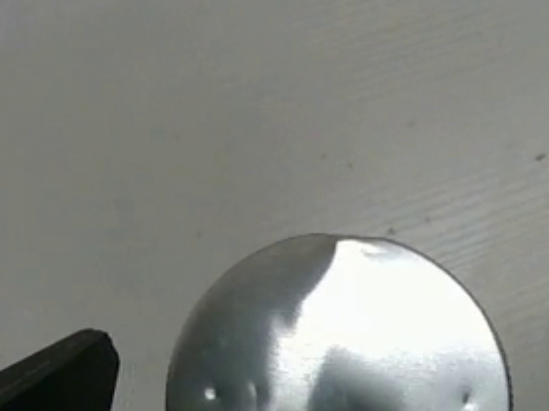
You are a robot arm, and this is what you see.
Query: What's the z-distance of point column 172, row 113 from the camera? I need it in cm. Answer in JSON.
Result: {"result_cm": 30.2}
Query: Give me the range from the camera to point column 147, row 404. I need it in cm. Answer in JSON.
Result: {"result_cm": 27.9}
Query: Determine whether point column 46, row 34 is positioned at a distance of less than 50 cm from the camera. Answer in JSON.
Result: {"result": true}
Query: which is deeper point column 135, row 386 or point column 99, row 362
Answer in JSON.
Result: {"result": "point column 135, row 386"}
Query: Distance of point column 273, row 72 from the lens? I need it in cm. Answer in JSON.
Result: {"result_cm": 30.0}
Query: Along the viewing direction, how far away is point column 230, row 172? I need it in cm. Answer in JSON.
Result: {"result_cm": 29.3}
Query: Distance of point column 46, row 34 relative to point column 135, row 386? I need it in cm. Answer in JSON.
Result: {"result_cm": 14.1}
